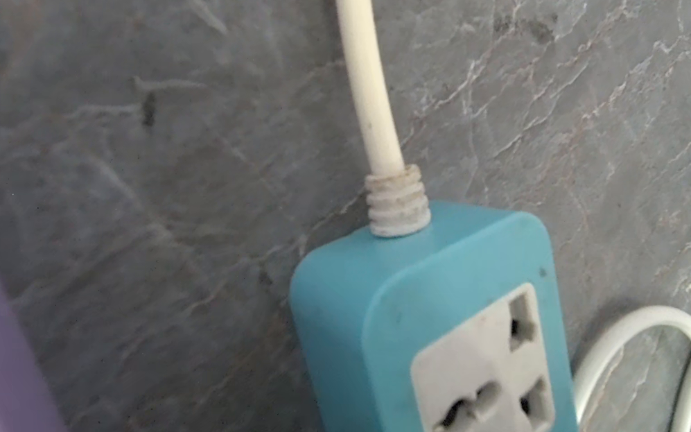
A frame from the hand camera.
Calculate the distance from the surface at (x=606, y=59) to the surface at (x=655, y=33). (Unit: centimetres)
3.6 centimetres.
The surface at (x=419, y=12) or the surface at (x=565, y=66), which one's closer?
The surface at (x=419, y=12).
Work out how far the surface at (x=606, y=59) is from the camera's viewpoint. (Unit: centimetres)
14.8 centimetres.
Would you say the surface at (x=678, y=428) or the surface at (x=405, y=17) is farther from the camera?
The surface at (x=678, y=428).
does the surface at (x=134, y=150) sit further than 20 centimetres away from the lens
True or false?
False.
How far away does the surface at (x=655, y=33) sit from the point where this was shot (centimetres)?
16.2 centimetres.
